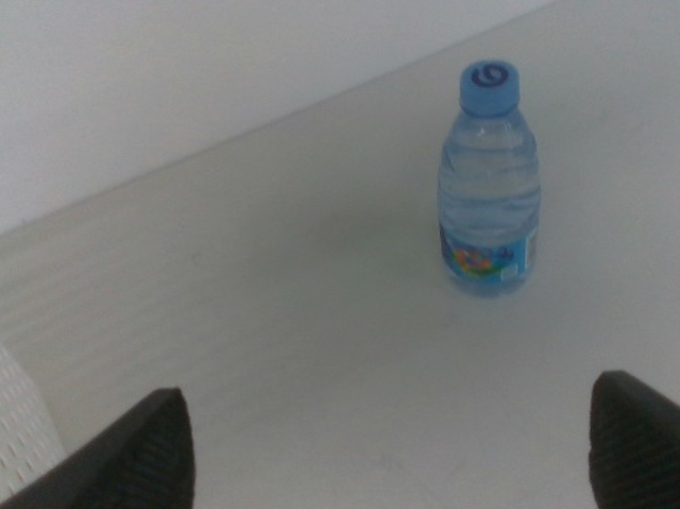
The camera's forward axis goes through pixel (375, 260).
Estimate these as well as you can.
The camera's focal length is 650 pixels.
Query: Give three numbers, x, y, z, in m: the position of the bottle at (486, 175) relative to the camera, with axes x right, y down, z forward.
Result: (0.065, -0.050, 0.384)
